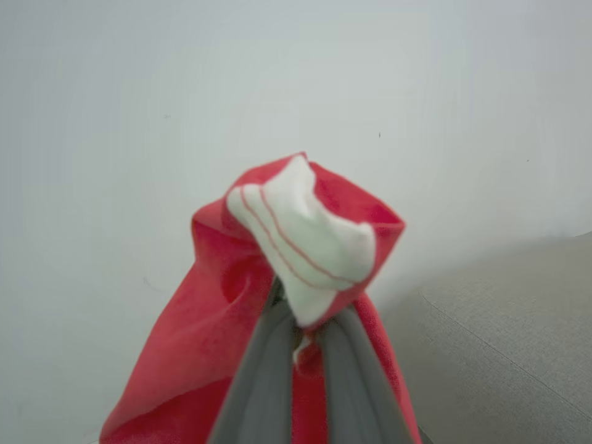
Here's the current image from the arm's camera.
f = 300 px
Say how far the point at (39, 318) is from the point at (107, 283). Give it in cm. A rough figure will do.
10 cm
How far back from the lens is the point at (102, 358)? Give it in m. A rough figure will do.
0.46 m
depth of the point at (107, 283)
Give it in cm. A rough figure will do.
43 cm
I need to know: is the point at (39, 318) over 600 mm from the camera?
nope
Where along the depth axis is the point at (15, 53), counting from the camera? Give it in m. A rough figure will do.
0.31 m
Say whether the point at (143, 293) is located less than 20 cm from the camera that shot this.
nope
